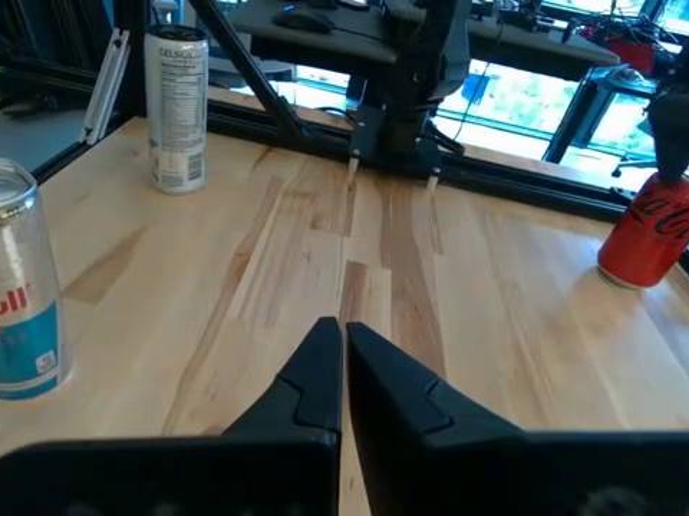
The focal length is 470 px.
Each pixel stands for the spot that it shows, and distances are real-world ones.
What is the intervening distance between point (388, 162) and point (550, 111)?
3.228m

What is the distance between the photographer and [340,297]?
409 mm

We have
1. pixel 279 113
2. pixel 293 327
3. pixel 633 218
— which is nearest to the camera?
pixel 293 327

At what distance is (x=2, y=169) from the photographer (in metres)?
0.217

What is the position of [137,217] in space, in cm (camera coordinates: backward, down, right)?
(-43.4, -3.9, -20.0)

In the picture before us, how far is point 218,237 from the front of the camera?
0.438 meters

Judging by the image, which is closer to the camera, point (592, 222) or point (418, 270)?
point (418, 270)

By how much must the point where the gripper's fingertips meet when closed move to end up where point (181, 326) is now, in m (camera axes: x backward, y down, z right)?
(-0.230, 0.032, -0.124)

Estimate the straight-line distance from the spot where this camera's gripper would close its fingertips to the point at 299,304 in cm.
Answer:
28.2

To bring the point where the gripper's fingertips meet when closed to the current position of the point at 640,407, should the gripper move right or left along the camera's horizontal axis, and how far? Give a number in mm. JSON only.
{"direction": "right", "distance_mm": 230}

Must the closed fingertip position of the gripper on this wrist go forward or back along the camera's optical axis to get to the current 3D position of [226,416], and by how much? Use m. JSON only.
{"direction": "forward", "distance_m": 0.180}

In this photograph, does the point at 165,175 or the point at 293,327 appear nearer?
the point at 293,327

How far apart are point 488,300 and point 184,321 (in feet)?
0.918

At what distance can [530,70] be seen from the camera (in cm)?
98.5

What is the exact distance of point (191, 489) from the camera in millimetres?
35

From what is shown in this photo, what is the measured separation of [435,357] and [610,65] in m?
0.870

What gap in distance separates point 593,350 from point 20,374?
1.447ft

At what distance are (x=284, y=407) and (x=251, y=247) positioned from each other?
0.383 meters

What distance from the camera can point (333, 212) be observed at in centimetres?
52.3

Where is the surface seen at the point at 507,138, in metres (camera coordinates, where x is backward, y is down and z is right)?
(-3.490, -0.874, 1.177)

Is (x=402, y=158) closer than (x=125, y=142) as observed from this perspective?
No

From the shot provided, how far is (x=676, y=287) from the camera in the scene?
0.554 m

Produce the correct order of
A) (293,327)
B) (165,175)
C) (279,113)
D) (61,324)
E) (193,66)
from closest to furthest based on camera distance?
1. (61,324)
2. (293,327)
3. (193,66)
4. (165,175)
5. (279,113)

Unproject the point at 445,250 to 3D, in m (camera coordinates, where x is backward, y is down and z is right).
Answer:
(-0.510, -0.008, 0.107)

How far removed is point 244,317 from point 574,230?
460 mm

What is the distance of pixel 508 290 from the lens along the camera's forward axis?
0.475m

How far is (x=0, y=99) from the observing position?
2.247 m
